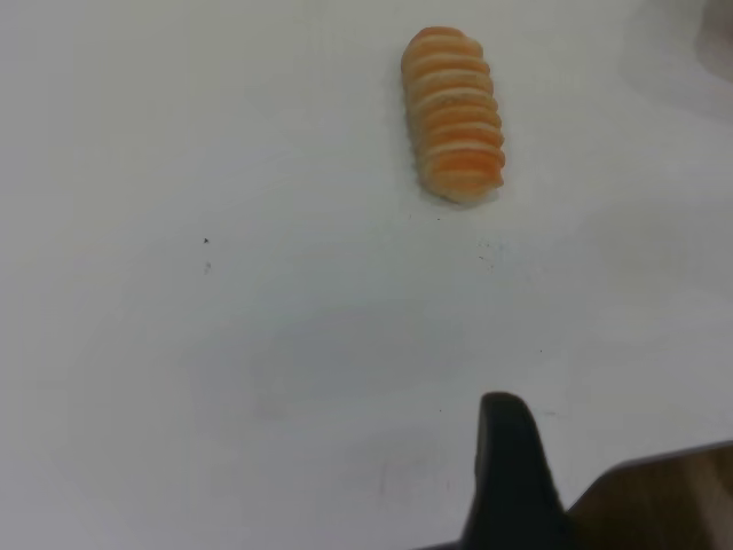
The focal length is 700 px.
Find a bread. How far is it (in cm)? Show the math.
Position in the image: (454, 119)
Edge pixels: (409, 122), (496, 105)
Apparent size = sqrt((496 - 409)^2 + (122 - 105)^2) = 89 px
Physical size: about 6.1 cm
Depth = focal length * physical size / apparent size = 700 * 6.1 / 89 = 48.0 cm
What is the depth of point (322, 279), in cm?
45.0
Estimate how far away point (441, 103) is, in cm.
47.4
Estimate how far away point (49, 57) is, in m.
0.562
